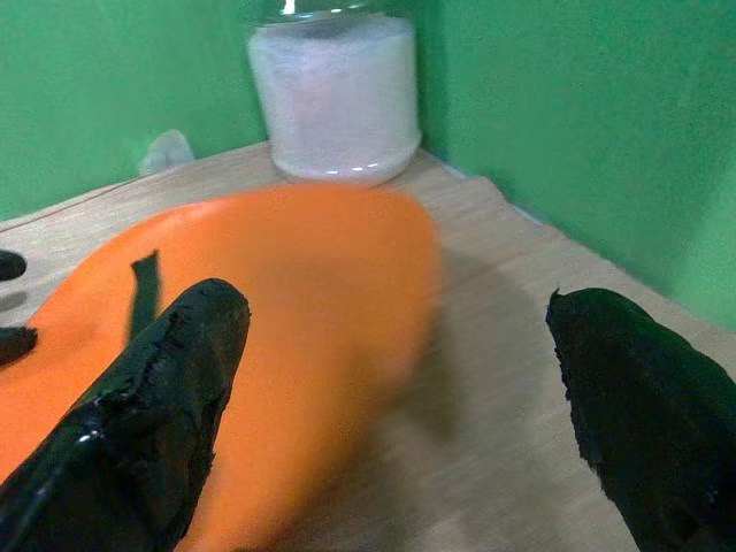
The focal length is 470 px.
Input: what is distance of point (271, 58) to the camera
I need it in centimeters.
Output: Depth: 28.6 centimeters.
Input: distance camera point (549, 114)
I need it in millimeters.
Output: 239 millimeters, roughly.
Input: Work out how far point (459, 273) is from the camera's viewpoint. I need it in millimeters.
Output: Roughly 242 millimeters.
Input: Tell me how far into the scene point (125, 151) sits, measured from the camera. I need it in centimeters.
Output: Looks like 36.2 centimeters.
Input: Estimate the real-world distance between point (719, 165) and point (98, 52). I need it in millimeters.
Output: Just about 369 millimeters.
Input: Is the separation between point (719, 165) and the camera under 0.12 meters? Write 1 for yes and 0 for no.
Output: 0
